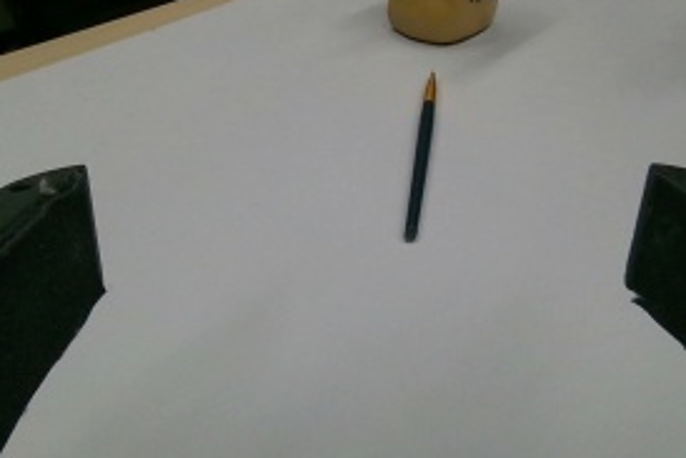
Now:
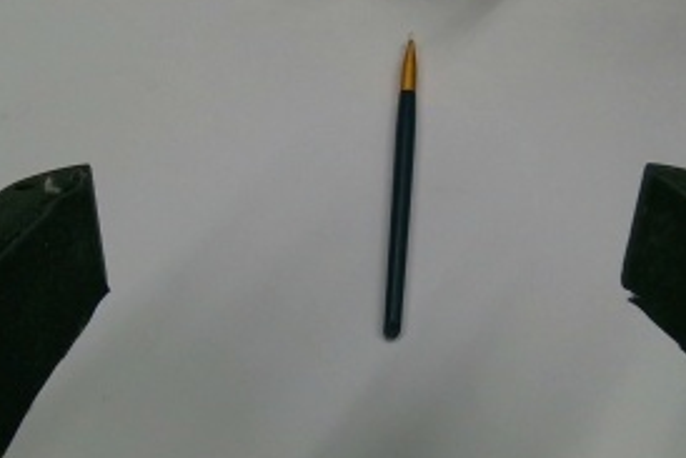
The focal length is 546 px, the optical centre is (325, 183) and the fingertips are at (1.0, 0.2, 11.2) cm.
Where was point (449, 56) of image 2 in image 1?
[464, 92]
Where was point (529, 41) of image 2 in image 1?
[527, 79]
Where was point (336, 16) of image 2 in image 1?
[376, 62]
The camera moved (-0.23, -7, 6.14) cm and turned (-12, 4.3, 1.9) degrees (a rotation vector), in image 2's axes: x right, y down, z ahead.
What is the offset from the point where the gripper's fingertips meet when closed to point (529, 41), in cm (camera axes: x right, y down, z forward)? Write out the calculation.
Same point in image 1: (527, 79)
Lens distortion: small
Without the rotation = (527, 79) rotated by (12, -4.3, -1.9) degrees = (487, -48)
Shift in y = -48 - 41 = -89 px
Pixels from centre = -48 - 183 = -231 px
Depth = (focal length × move down - pixels from centre × move ahead) / shift = (546 × (-7) - (-231) × 6.14) / (-89) = (-3822 - (-1418.34)) / (-89) = -2403.66 / (-89) = 27.0 cm
Right of the camera = (x - centre x) × depth / focal length = (529 - 325) × 27.0 / 546 = 10.1 cm
Down from the camera = (y - centre y) × depth / focal length = (41 - 183) × 27.0 / 546 = -7.0 cm
From the fingertips = (right, down, depth) - fingertips = (10.1, -7.0, 27.0) - (1.0, 0.2, 11.2) = (9.1, -7.2, 15.8) cm
Between the fingers? no
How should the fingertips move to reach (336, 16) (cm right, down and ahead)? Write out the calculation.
Same point in image 1: (376, 62)
Lens distortion: small
Without the rotation = (376, 62) rotated by (12, -4.3, -1.9) degrees = (331, -66)
Shift in y = -66 - 16 = -82 px
Pixels from centre = -66 - 183 = -249 px
Depth = (focal length × move down - pixels from centre × move ahead) / shift = (546 × (-7) - (-249) × 6.14) / (-82) = (-3822 - (-1528.86)) / (-82) = -2293.14 / (-82) = 28.0 cm
Right of the camera = (x - centre x) × depth / focal length = (336 - 325) × 28.0 / 546 = 0.6 cm
Down from the camera = (y - centre y) × depth / focal length = (16 - 183) × 28.0 / 546 = -8.6 cm
From the fingertips = (right, down, depth) - fingertips = (0.6, -8.6, 28.0) - (1.0, 0.2, 11.2) = (-0.4, -8.8, 16.8) cm
Between the fingers? no
